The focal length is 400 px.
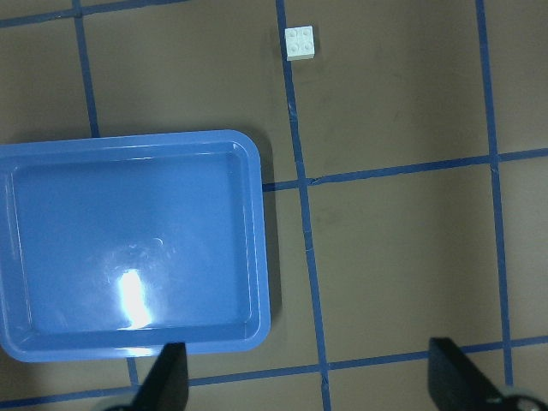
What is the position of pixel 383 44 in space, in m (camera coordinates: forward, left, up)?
(0.476, -0.128, 0.193)

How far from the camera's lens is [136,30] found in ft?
1.56

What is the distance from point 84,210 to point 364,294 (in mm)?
366

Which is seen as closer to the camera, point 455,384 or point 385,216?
point 455,384

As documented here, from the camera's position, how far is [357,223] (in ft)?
1.63

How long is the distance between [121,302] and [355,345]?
0.30 metres

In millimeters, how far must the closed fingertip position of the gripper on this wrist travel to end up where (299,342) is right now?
370

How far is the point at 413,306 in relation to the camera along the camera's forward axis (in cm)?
50.5

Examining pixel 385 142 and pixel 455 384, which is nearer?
pixel 455 384

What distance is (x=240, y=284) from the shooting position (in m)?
0.50

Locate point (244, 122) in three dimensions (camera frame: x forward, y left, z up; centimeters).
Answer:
(48.6, 3.8, 10.2)

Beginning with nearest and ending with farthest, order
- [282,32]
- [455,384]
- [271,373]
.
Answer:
[455,384]
[282,32]
[271,373]

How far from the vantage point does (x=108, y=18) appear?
0.48 m

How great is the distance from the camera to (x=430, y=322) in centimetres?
50.7

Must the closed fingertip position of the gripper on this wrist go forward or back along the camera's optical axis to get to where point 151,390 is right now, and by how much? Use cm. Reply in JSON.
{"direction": "back", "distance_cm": 4.7}

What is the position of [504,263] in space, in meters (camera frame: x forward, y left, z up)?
(0.500, -0.288, -0.073)

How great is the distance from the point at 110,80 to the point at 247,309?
32.8 cm

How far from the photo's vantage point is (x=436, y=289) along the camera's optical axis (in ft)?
1.65

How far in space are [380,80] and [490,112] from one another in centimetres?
13.9

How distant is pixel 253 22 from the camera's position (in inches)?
18.69

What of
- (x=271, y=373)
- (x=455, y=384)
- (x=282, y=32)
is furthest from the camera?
(x=271, y=373)

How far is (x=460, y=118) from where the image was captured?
0.48 meters

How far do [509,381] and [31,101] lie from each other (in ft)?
2.30

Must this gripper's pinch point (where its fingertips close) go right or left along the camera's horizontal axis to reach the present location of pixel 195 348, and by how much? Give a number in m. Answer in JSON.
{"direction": "left", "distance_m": 0.108}

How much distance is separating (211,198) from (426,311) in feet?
1.01

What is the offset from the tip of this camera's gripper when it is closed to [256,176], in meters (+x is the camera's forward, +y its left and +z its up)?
(0.300, 0.034, 0.091)
